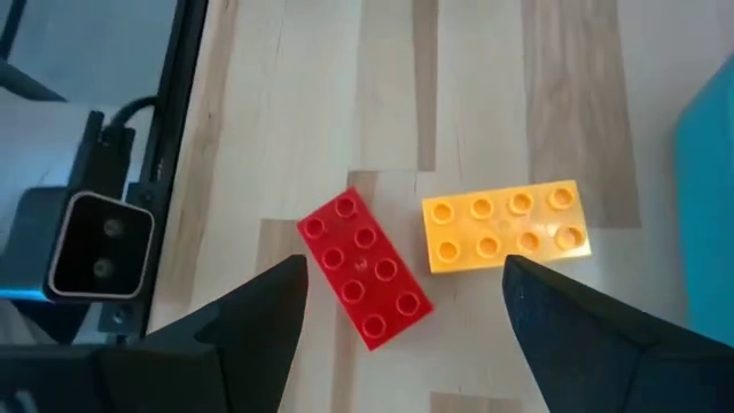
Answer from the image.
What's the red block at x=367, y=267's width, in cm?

2.9 centimeters

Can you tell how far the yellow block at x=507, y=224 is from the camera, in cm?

14.4 centimeters

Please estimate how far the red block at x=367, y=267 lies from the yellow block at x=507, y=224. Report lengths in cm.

5.8 centimeters

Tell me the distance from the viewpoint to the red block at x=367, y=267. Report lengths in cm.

14.8 centimeters

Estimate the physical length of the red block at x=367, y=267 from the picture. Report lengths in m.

0.059 meters

